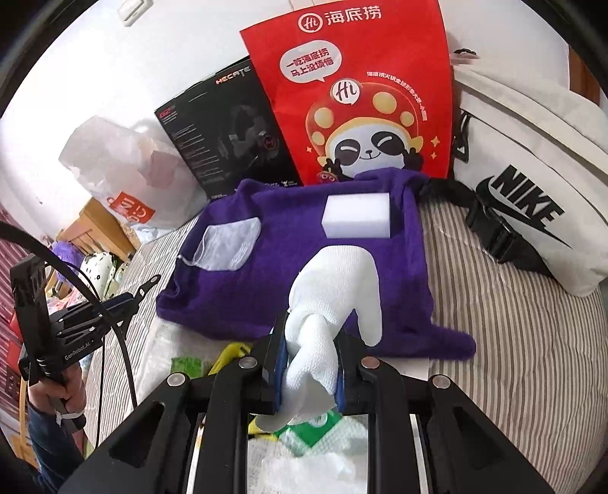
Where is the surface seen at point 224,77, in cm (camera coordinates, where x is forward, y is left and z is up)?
(23.0, 11.3, 24.2)

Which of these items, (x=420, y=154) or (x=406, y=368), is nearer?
(x=406, y=368)

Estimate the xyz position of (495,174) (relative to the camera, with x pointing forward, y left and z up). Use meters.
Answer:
(0.190, -0.211, 0.094)

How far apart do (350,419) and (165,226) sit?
0.481 meters

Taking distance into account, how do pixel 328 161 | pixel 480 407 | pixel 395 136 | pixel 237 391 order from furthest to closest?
pixel 328 161 > pixel 395 136 > pixel 480 407 > pixel 237 391

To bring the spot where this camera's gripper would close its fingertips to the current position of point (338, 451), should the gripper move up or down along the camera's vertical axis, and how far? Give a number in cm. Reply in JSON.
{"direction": "down", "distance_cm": 13.0}

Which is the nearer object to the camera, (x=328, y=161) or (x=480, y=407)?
(x=480, y=407)

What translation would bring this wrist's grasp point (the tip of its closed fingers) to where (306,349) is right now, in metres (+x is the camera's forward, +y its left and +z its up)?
(-0.047, 0.002, 0.002)

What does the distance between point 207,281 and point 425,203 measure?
0.329 metres

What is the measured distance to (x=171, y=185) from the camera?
37.9 cm

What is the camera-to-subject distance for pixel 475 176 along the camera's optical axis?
0.733 ft

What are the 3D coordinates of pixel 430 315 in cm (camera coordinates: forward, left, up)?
(16.9, -9.9, -4.7)

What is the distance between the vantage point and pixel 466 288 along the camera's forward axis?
208mm

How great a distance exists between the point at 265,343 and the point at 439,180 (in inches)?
12.04

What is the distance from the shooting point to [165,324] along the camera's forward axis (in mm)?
292

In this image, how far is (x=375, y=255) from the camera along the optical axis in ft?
0.850

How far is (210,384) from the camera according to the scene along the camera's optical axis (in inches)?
2.70

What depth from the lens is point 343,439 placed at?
0.505 ft

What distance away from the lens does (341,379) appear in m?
0.073

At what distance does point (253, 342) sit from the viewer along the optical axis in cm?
23.1

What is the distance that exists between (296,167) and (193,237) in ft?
0.651

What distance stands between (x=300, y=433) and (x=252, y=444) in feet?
0.202

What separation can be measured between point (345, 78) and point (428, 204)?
0.197m

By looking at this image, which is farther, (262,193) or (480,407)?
(262,193)

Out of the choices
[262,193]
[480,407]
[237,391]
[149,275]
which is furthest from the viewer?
[149,275]

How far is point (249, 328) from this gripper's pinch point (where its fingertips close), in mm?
110

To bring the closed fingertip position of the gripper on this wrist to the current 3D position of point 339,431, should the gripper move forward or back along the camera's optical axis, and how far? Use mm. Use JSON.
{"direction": "forward", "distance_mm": 27}
